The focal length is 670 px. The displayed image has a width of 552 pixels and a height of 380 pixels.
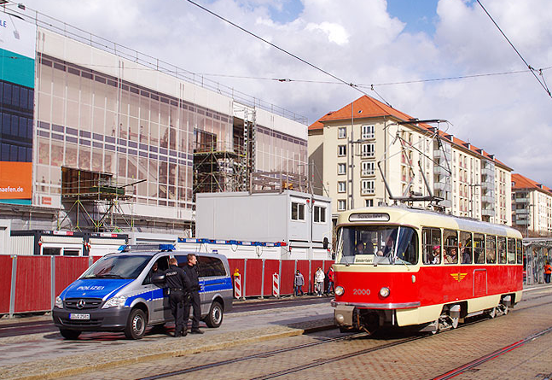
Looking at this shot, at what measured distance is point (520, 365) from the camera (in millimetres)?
10480

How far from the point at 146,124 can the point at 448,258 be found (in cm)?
4119

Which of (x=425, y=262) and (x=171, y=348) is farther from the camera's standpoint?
(x=425, y=262)

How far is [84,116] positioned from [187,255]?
34864mm

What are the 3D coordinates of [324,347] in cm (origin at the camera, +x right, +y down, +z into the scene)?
(95, 308, 1309)

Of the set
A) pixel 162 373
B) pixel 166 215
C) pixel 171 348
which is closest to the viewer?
pixel 162 373

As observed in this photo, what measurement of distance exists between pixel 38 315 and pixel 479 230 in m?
14.2

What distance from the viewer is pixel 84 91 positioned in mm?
47757

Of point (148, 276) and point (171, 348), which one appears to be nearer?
point (171, 348)

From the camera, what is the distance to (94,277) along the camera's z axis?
14.5 meters

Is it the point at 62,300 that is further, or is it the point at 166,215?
the point at 166,215

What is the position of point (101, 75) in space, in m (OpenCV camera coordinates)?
(-12.68, -8.33, 49.29)

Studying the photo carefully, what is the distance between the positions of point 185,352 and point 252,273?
842 inches

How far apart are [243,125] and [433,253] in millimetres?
52490

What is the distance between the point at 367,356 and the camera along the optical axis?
1168 centimetres

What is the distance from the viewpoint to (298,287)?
3654 cm

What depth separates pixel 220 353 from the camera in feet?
39.7

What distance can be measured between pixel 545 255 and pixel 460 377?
47.9 metres

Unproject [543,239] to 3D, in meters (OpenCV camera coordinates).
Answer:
(18.30, 3.38, 45.23)

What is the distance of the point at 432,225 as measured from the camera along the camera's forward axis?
14802 mm

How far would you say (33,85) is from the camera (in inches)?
1717

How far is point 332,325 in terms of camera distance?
16752 millimetres

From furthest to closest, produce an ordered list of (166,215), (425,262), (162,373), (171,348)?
(166,215) > (425,262) > (171,348) > (162,373)
